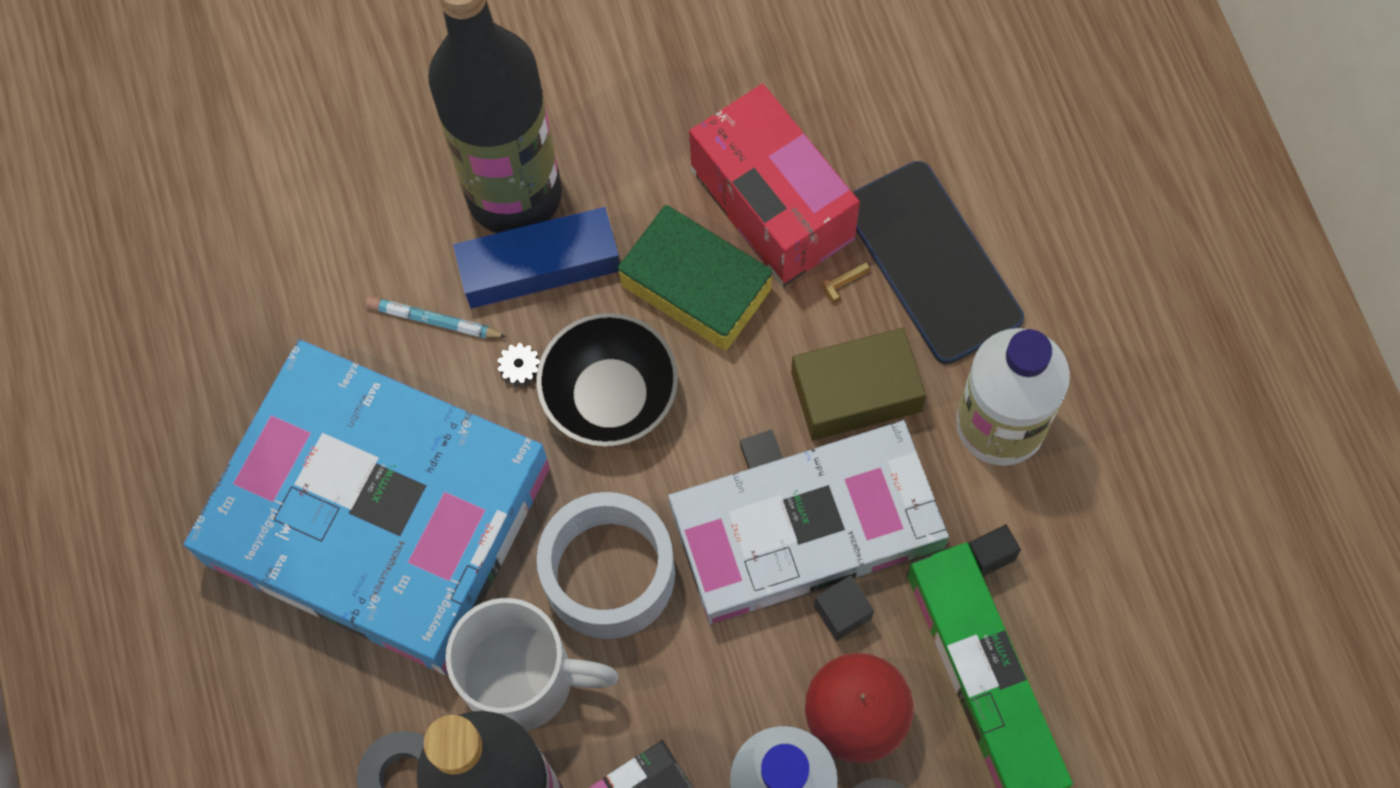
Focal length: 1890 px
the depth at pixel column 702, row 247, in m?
Approx. 1.42 m
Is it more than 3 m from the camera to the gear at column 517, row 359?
No
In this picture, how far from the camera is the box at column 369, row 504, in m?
Approx. 1.34 m
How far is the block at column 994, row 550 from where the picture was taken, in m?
Approx. 1.34 m
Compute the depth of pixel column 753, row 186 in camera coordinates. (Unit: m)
Approx. 1.40 m
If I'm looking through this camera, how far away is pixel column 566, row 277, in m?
Approx. 1.44 m
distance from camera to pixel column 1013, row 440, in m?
Approx. 1.34 m
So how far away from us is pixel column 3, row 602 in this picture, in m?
Approx. 1.38 m
